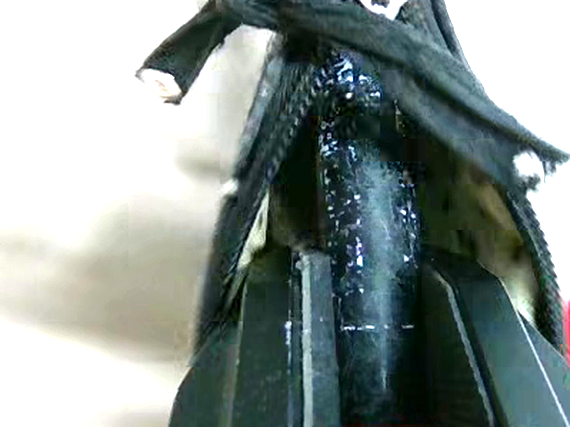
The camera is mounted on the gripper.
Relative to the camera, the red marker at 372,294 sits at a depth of 83 millimetres.
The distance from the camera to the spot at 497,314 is 71 millimetres.
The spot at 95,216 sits 141 millimetres from the camera.
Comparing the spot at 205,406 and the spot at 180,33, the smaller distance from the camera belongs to the spot at 205,406.
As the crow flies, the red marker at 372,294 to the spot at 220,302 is 23 millimetres.
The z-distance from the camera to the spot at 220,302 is 85 millimetres.
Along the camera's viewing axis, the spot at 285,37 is 89 millimetres out.
